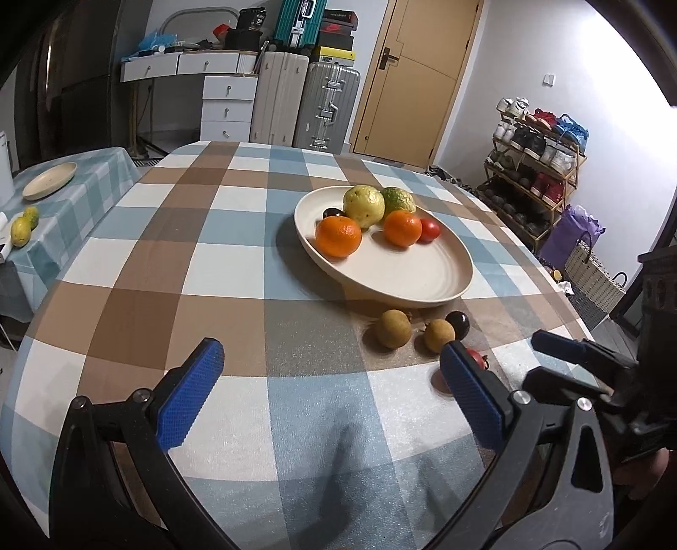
Does the spot at pixel (230, 467) lie beyond 0.18 m of the camera? Return a boolean.
=> false
Compute the depth of the spot at pixel (376, 125) in camera coordinates. Report lengths in m. A rough figure will do.
=> 2.5
Give the depth of the spot at pixel (360, 148) relative to the camera. Report lengths in m. A rough figure will do.
=> 2.7
what's the real distance the spot at pixel (233, 161) to the spot at pixel (316, 118)
Report lengths in m. A rough figure will do.
=> 1.5
Which is farther away in this picture, the spot at pixel (393, 149) or the spot at pixel (316, 118)?
=> spot at pixel (393, 149)
What's the distance to the spot at pixel (233, 135) from the camera position? Report lengths in m. A rough figure will do.
=> 1.6
the depth at the spot at pixel (233, 161)? Report lengths in m. A rough figure will do.
=> 0.4
Quick check: how far is the spot at pixel (230, 467) from the spot at pixel (360, 148)? Report lengths in m. A rough figure will do.
=> 2.9
